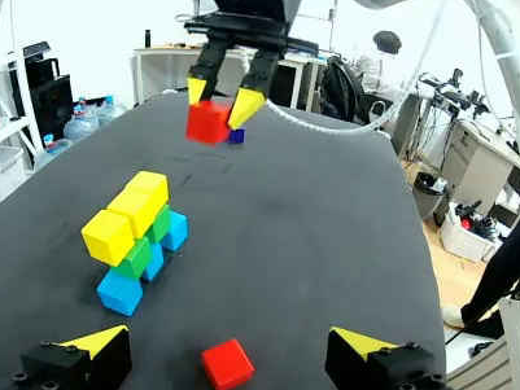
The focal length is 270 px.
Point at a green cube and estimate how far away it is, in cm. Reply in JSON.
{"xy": [132, 264], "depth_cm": 22.3}
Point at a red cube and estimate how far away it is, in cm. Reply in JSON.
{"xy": [228, 367], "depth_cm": 18.6}
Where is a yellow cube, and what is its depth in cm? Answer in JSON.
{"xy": [106, 235], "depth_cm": 19.6}
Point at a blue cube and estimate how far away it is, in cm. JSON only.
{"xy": [121, 293], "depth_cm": 22.6}
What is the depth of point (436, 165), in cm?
192.7
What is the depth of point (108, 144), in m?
0.502
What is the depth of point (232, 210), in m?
0.364
